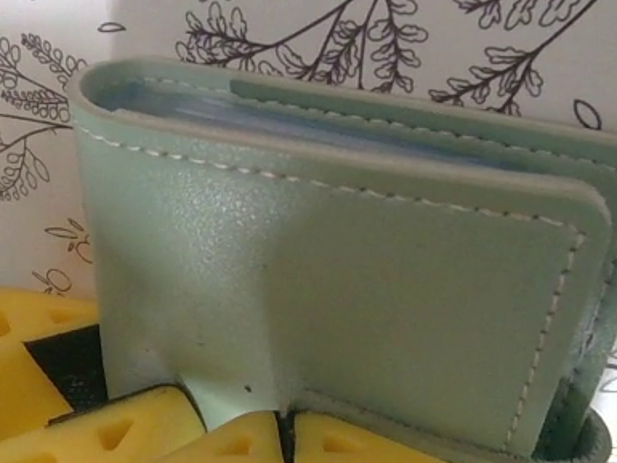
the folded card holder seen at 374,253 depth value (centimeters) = 7.4
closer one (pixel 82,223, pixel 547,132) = pixel 547,132
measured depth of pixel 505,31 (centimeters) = 7.6
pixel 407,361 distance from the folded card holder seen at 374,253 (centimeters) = 1.6
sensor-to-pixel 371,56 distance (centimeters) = 8.3
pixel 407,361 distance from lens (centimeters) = 8.2
